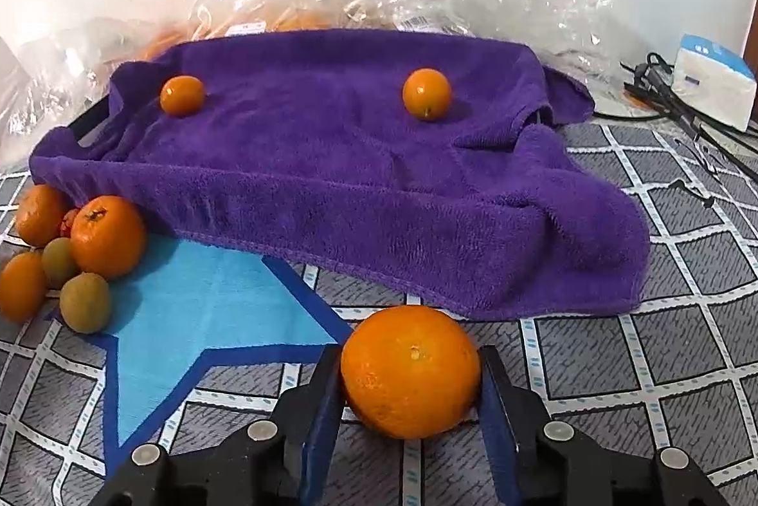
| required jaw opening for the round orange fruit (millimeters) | 37 |
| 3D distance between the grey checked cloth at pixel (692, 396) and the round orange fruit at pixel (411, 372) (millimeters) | 110 |
